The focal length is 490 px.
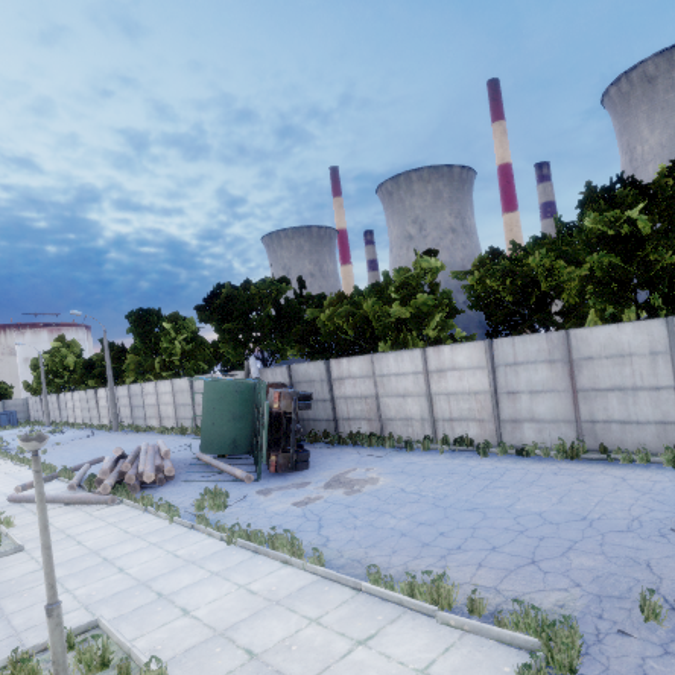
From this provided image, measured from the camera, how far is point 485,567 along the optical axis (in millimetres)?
7973

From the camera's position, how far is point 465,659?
5734 millimetres

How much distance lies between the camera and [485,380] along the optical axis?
1685cm

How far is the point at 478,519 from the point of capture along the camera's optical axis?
10.2m

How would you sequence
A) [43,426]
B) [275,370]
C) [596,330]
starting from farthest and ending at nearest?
[43,426] → [275,370] → [596,330]

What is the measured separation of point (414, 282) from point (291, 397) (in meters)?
8.01

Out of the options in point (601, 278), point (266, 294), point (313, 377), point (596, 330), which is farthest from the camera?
point (266, 294)

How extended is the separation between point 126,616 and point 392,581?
446 cm

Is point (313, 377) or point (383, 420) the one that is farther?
point (313, 377)

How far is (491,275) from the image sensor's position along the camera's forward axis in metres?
18.8

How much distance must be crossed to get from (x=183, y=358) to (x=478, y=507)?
109ft

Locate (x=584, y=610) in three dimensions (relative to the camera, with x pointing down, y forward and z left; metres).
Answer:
(3.70, 6.37, -3.34)

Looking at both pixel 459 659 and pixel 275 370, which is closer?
pixel 459 659

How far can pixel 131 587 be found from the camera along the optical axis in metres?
9.20

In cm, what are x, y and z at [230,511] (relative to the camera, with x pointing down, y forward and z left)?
(479, 1330, 291)

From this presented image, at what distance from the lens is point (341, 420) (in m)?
22.5

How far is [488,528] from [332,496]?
5.00 meters

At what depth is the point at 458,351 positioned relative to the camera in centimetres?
1761

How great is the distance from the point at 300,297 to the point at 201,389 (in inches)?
359

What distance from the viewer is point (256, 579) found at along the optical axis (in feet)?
28.8

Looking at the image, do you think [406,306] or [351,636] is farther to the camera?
[406,306]

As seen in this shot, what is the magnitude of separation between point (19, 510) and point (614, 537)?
18.2 metres

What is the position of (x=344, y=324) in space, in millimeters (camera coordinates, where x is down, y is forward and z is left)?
(-571, 23726, -367)
